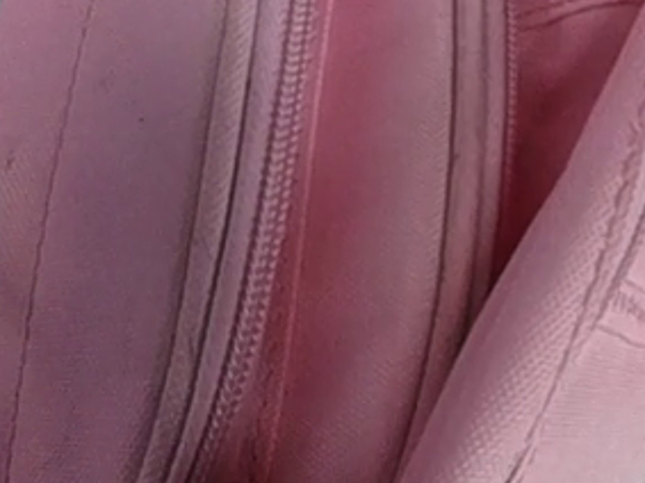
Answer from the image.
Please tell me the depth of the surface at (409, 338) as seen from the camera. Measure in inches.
4.3 in.
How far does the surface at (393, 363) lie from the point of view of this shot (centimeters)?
11.0 cm.
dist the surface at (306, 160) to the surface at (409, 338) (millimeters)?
33 mm.
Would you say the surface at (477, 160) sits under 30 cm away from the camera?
Yep.
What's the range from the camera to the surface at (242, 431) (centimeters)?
11.5 cm.
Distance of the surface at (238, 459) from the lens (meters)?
0.115 m.
